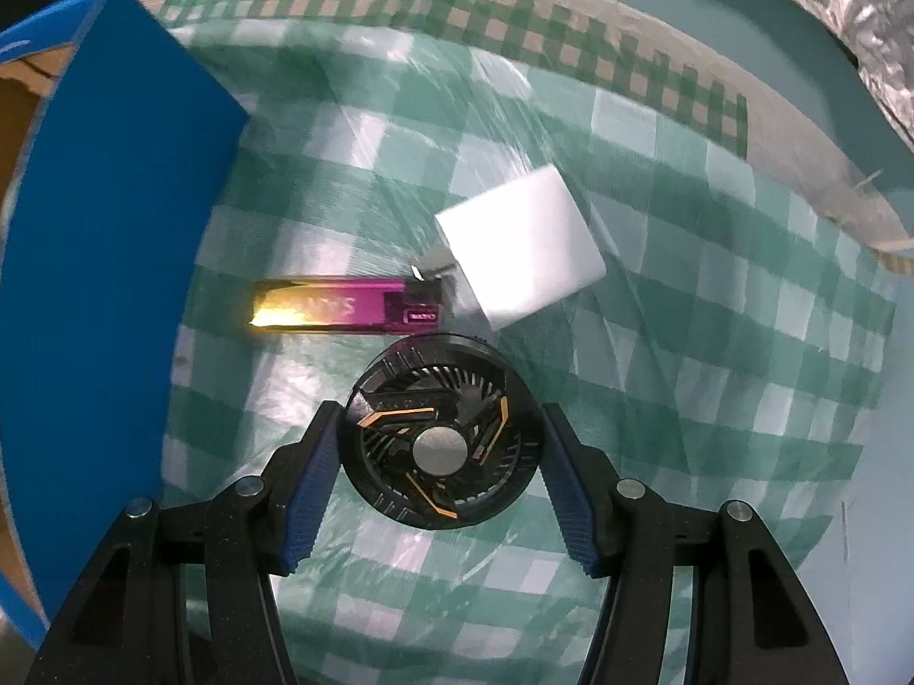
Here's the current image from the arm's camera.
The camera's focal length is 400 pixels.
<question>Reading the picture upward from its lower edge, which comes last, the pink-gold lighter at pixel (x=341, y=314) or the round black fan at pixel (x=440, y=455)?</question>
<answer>the pink-gold lighter</answer>
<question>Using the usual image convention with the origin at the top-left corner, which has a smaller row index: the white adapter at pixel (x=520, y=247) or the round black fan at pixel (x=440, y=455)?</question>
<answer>the white adapter</answer>
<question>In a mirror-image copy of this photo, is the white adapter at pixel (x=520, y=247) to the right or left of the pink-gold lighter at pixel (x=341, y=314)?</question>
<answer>left</answer>
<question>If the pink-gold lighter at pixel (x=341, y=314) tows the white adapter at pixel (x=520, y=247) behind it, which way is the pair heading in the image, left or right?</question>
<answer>left</answer>
